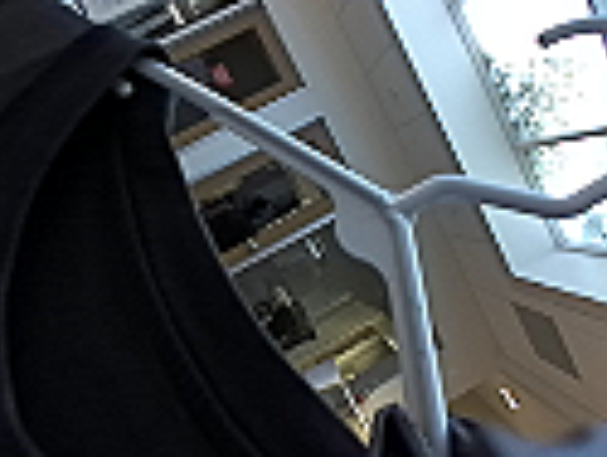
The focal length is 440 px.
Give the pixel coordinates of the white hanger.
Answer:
(400, 240)

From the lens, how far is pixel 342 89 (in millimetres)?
4120

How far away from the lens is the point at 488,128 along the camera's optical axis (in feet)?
11.40

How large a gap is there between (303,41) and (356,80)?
1.965 ft

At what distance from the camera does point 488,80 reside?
339.1 cm

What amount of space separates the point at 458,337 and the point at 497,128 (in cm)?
228.0

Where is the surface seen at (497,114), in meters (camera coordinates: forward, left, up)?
(3.462, -1.583, 0.931)

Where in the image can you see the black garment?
[65, 279]

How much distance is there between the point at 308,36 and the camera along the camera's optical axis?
4041 millimetres

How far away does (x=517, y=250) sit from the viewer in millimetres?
3648

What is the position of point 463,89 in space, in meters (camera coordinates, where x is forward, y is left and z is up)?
(3.423, -1.283, 1.107)

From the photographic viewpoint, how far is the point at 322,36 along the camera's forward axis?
405.6cm

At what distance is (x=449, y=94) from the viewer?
3.41 m

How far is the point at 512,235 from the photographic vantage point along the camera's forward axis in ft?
11.90
